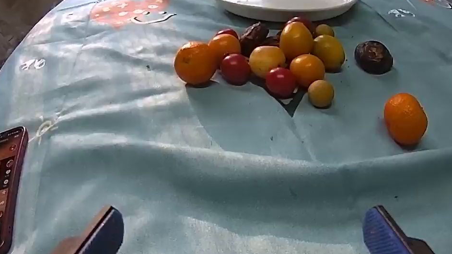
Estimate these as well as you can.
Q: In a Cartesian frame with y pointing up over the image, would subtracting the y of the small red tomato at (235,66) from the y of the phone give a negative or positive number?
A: Negative.
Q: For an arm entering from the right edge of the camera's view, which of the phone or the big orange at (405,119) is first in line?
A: The big orange.
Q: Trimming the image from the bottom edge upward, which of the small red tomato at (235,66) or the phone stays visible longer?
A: The small red tomato.
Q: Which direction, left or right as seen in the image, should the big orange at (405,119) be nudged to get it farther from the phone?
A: Right.
